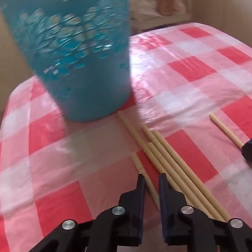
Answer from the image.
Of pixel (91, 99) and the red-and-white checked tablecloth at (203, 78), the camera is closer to pixel (91, 99).
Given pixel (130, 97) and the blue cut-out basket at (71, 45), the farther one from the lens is pixel (130, 97).
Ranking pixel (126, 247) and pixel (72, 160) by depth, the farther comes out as pixel (72, 160).
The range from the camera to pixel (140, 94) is 0.19 m.
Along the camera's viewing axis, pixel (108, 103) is 0.17 m out.
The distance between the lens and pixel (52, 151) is 0.16 m.
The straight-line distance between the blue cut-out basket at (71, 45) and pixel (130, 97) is 0.10 m.
